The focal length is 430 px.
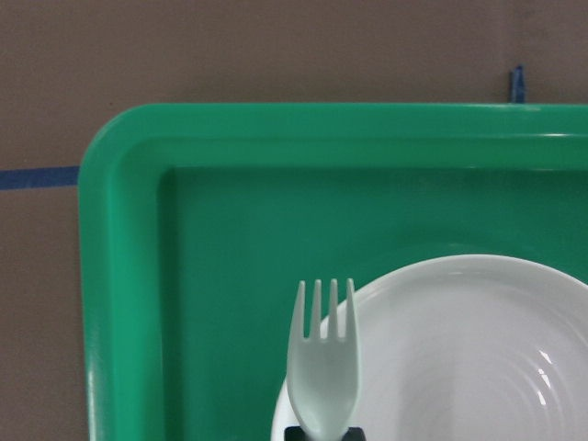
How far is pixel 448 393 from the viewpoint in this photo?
0.672 feet

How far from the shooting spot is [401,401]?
0.674 feet

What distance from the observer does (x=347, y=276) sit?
212mm

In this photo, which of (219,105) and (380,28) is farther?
(380,28)

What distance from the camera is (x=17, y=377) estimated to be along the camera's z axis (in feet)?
0.729

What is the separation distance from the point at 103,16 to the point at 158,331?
15.7cm

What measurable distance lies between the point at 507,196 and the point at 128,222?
0.591ft

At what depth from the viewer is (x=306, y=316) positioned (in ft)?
0.689

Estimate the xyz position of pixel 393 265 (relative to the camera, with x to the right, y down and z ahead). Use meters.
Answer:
(0.049, 0.021, 0.211)

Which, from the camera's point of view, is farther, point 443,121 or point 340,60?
point 340,60

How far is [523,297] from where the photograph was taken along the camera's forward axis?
0.660 ft

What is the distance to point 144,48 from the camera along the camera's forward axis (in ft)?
0.685

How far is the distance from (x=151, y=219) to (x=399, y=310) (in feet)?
0.415

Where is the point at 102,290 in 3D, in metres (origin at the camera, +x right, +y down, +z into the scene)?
(-0.082, 0.029, 0.183)

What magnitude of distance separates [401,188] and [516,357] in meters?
0.098

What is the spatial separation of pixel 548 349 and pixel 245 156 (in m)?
0.171

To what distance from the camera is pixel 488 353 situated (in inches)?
8.04

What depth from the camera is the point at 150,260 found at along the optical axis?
20.6cm

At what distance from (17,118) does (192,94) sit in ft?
0.291

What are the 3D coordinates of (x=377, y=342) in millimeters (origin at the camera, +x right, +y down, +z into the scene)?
(40, 57, 204)

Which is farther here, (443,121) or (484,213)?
(484,213)
